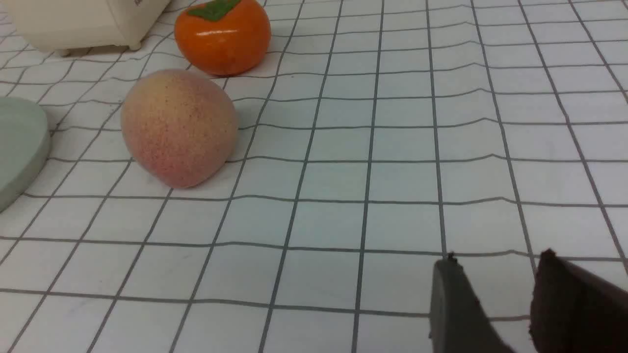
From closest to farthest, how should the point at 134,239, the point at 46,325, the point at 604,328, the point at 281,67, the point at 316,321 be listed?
the point at 604,328
the point at 316,321
the point at 46,325
the point at 134,239
the point at 281,67

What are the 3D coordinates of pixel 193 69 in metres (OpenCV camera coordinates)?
(-0.129, -0.115, 0.445)

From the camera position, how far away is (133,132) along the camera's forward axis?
0.948 feet

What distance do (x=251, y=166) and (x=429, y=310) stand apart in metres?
0.166

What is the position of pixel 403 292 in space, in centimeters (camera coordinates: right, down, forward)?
(4.3, 5.9, 24.3)

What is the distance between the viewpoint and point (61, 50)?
493 mm

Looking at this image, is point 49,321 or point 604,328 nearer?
point 604,328

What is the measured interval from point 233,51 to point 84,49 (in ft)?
0.748

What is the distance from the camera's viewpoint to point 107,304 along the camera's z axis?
0.262 meters

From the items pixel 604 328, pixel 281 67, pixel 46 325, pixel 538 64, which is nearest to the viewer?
pixel 604 328

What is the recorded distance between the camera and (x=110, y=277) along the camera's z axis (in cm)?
27.6

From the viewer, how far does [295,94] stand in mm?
393

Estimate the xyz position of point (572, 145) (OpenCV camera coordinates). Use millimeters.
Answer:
(171, -27, 307)

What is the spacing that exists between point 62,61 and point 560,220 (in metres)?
0.514

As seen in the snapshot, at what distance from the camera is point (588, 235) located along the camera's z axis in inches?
10.02

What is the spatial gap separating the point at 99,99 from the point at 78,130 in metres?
0.046

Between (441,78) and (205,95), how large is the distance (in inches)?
7.95

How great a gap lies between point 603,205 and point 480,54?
0.187 m

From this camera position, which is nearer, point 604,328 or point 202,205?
point 604,328

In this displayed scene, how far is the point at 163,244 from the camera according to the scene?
0.289m

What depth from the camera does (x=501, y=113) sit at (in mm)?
342

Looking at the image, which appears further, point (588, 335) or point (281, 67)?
point (281, 67)

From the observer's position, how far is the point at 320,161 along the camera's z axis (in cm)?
32.7
